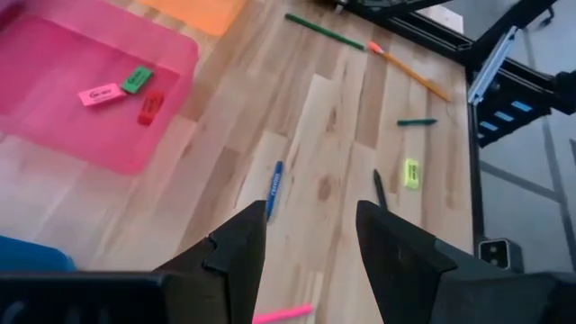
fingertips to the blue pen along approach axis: 27.1 centimetres
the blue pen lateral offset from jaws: 2.9 centimetres to the left
